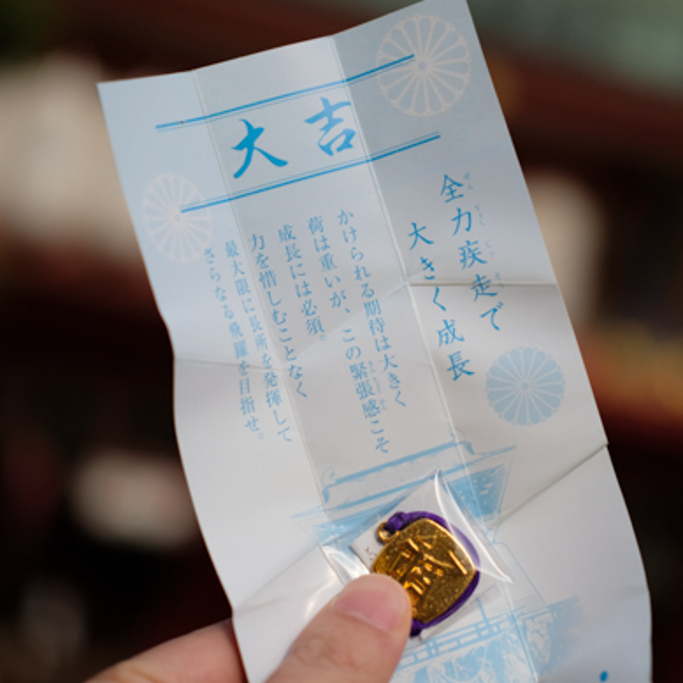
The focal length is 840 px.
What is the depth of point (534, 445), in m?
0.149
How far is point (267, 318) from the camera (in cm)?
15.1
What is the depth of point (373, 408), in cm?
15.1
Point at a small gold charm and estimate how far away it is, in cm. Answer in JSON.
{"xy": [425, 566], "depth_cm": 15.1}
